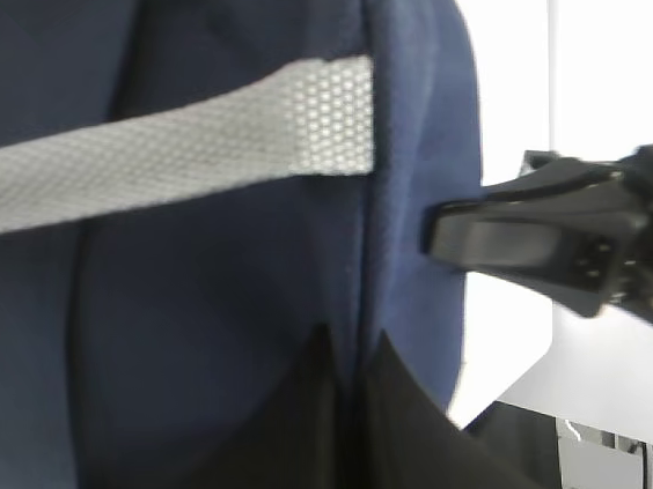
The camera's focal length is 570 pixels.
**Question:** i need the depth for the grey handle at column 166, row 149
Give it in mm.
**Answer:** Roughly 105mm from the viewpoint.

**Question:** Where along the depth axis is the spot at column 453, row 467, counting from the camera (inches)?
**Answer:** Looks like 2.7in.

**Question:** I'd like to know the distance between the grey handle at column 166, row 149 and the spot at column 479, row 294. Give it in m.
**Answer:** 0.583m

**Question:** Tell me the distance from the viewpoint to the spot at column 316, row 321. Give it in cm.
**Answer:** I'd estimate 12.0cm.

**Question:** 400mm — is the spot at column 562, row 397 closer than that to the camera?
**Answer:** No.

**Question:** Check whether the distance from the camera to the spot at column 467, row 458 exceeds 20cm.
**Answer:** No.

